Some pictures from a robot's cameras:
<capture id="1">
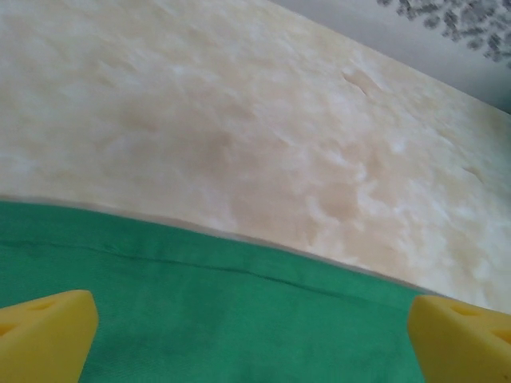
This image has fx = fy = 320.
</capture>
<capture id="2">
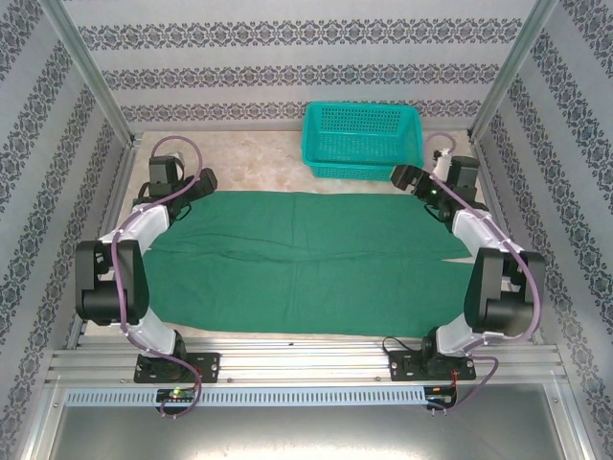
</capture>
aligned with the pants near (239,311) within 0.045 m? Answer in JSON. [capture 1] {"value": false}
